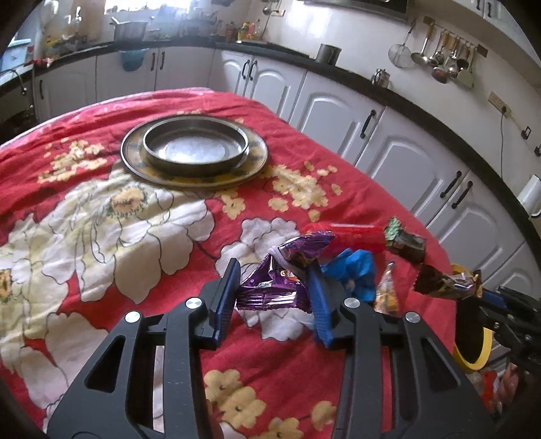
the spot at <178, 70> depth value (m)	1.050
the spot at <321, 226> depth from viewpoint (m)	0.191
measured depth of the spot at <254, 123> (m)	0.347
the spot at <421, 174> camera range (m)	0.607
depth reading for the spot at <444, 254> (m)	0.270
